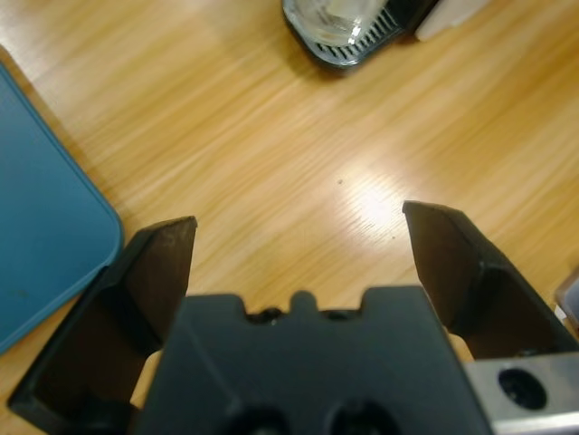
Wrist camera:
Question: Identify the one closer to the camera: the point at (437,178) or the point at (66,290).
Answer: The point at (66,290).

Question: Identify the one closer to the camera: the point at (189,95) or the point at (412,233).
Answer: The point at (412,233).

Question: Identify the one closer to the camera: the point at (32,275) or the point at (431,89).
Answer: The point at (32,275).

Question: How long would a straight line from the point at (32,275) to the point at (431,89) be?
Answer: 36.7 centimetres.

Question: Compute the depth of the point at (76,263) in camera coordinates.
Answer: 20.8 centimetres.

